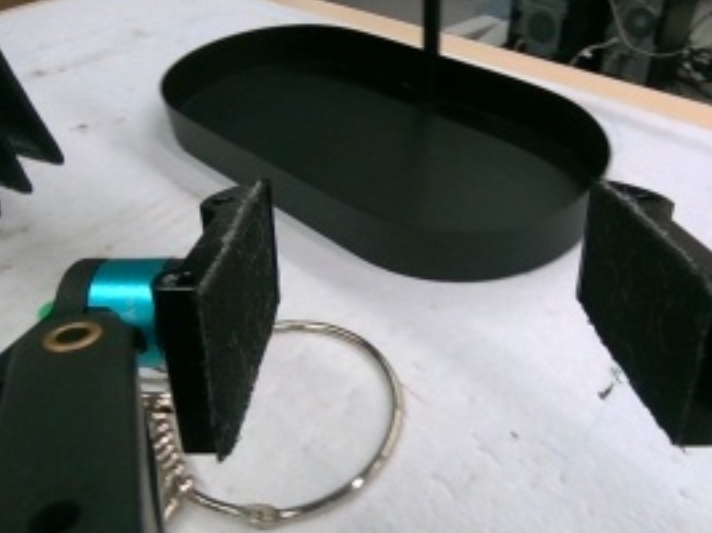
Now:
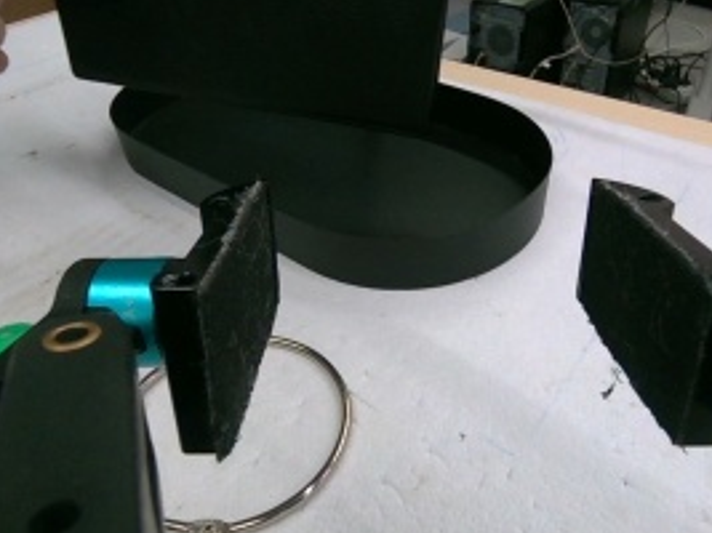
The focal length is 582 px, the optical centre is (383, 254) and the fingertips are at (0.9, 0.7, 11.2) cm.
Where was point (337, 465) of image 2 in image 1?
[387, 457]
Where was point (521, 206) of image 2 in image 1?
[579, 203]
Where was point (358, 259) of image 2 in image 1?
[409, 249]
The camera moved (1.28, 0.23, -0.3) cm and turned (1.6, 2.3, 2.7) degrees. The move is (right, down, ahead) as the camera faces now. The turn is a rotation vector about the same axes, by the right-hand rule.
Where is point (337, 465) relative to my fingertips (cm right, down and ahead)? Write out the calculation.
Match in image 1: (387, 457)
Lens distortion: small
Corrected for the turn = (387, 457) rotated by (-1.6, -2.3, -2.7) degrees = (374, 476)
Shift in x = 374 - 337 = 37 px
Pixels from centre = 374 - 383 = -9 px
Depth = (focal length * move right - pixels from centre * move ahead) / shift = (582 * 1.28 - (-9) * (-0.3)) / 37 = (744.96 - 2.7) / 37 = 742.26 / 37 = 20.1 cm
Right of the camera = (x - centre x) * depth / focal length = (337 - 383) * 20.1 / 582 = -1.6 cm
Down from the camera = (y - centre y) * depth / focal length = (465 - 254) * 20.1 / 582 = 7.3 cm
From the fingertips = (right, down, depth) - fingertips = (-1.6, 7.3, 20.1) - (0.9, 0.7, 11.2) = (-2.5, 6.6, 8.9) cm
Between the fingers? no
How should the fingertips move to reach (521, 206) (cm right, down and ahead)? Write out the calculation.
Match in image 1: (579, 203)
Lens distortion: small
Corrected for the turn = (579, 203) rotated by (-1.6, -2.3, -2.7) degrees = (551, 211)
Shift in x = 551 - 521 = 30 px
Pixels from centre = 551 - 383 = 168 px
Depth = (focal length * move right - pixels from centre * move ahead) / shift = (582 * 1.28 - 168 * (-0.3)) / 30 = (744.96 - (-50.4)) / 30 = 795.36 / 30 = 26.5 cm
Right of the camera = (x - centre x) * depth / focal length = (521 - 383) * 26.5 / 582 = 6.3 cm
Down from the camera = (y - centre y) * depth / focal length = (206 - 254) * 26.5 / 582 = -2.2 cm
From the fingertips = (right, down, depth) - fingertips = (6.3, -2.2, 26.5) - (0.9, 0.7, 11.2) = (5.4, -2.9, 15.3) cm
Between the fingers? no
